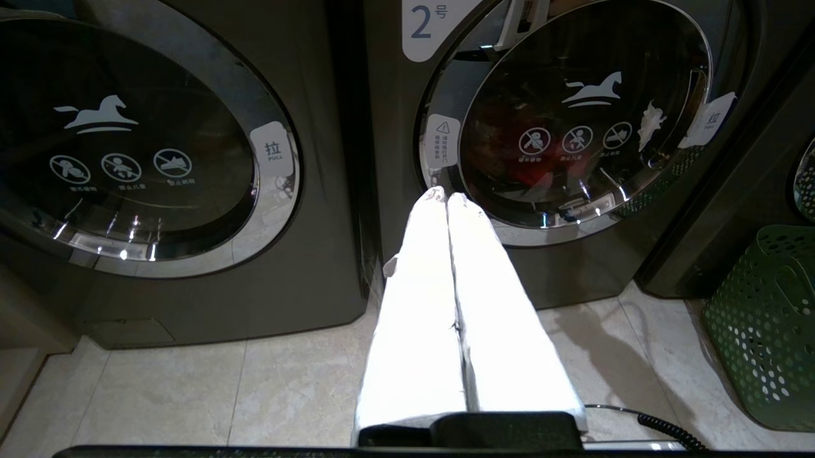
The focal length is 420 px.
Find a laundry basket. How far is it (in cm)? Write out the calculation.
Location: (759, 310)
Edge pixels: (758, 231), (758, 422)
Apparent size = 422 - 231 = 191 px
Real size ≈ 41.8 cm
Depth = focal length × real size / apparent size = 420 × 41.8 / 191 = 91.9 cm
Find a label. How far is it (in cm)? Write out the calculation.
Location: (270, 135)
Edge pixels: (256, 156), (290, 146)
Apparent size = √((290 - 256)² + (156 - 146)²) = 35 px
Real size ≈ 5.7 cm
Depth = focal length × real size / apparent size = 420 × 5.7 / 35 = 68.4 cm
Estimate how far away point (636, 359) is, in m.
1.031
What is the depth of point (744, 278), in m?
0.929
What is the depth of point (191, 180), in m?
0.683
